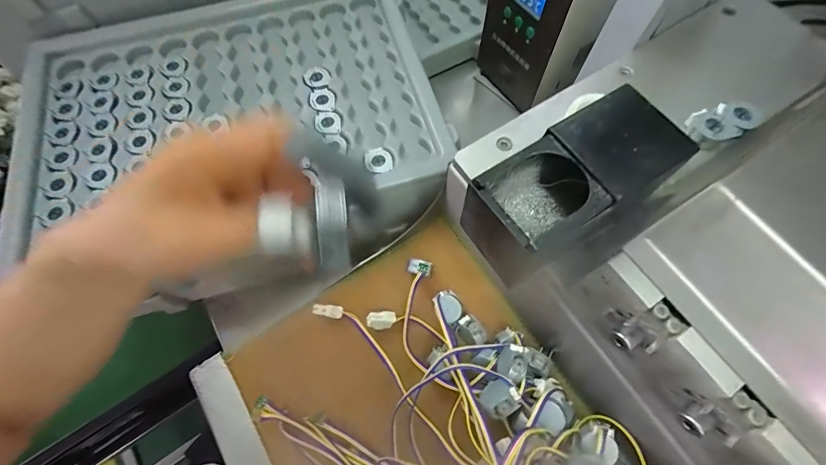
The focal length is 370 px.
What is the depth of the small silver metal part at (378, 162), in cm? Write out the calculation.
Opposite edges: (363, 160), (393, 160)
True size ≈ 2.8 cm
Size in the image = 393 - 363 = 30 px
Depth = focal length × true size / size in the image = 370 × 2.8 / 30 = 34.5 cm
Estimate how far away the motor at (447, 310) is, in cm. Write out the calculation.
Opposite edges: (440, 291), (457, 321)
True size ≈ 3.1 cm
Size in the image = √((457 - 440)² + (321 - 291)²) = 34 px
Depth = focal length × true size / size in the image = 370 × 3.1 / 34 = 33.7 cm
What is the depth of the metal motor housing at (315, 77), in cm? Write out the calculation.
Opposite edges: (302, 77), (331, 77)
True size ≈ 2.9 cm
Size in the image = 331 - 302 = 29 px
Depth = focal length × true size / size in the image = 370 × 2.9 / 29 = 37.0 cm
